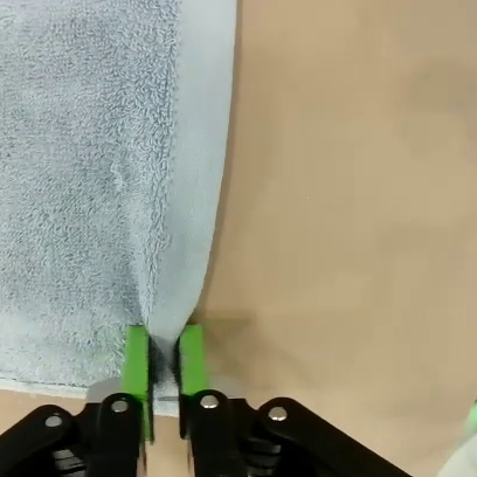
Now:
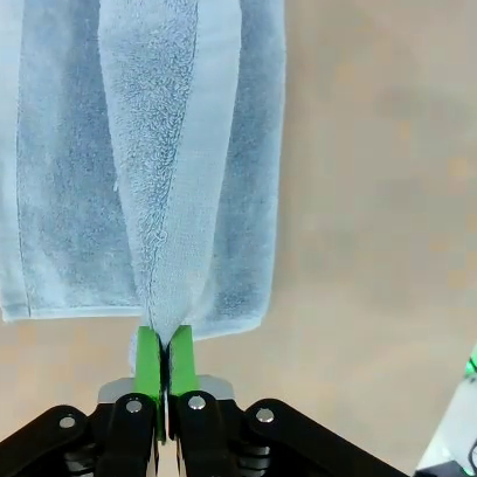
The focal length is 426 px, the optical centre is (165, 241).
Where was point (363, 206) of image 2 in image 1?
[147, 197]
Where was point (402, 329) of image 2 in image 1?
hidden
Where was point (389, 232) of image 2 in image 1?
[226, 246]
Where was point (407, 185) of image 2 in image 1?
[256, 146]
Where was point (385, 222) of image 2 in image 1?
[210, 228]
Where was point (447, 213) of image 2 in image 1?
[375, 201]
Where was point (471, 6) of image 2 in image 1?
out of view
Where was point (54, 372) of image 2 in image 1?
out of view
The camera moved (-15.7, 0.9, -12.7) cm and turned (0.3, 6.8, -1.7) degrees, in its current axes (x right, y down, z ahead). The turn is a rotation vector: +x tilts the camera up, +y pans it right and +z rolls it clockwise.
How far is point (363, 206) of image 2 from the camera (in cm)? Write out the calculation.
In image 1: (147, 197)
Lens distortion: too large to triangulate
Estimated depth ≈ 26.8 cm
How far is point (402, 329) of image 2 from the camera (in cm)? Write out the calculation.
In image 1: hidden, so can't triangulate
Estimated depth ≈ 30.1 cm
